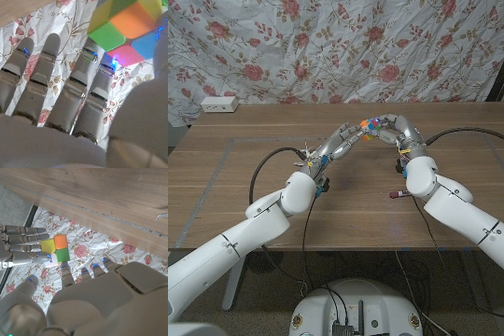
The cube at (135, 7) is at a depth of 118 millimeters.
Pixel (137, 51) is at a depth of 144 millimeters.
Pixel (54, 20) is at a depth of 527 millimeters.
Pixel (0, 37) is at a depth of 509 millimeters.
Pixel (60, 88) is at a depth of 553 millimeters.
